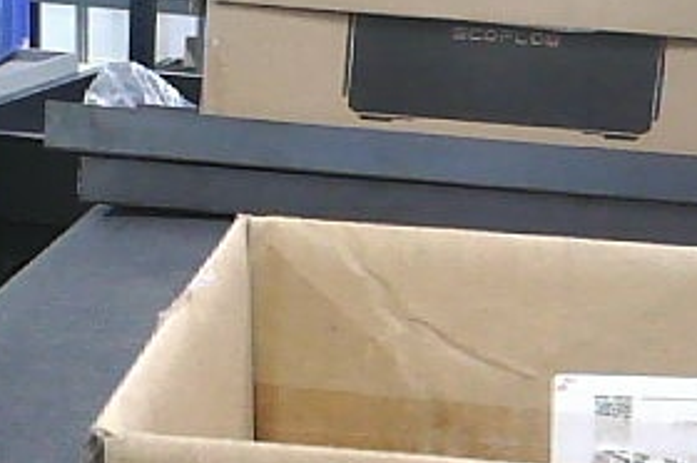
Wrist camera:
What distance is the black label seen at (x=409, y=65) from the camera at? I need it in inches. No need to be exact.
40

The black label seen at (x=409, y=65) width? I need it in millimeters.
78

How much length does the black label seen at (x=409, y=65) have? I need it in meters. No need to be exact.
0.25

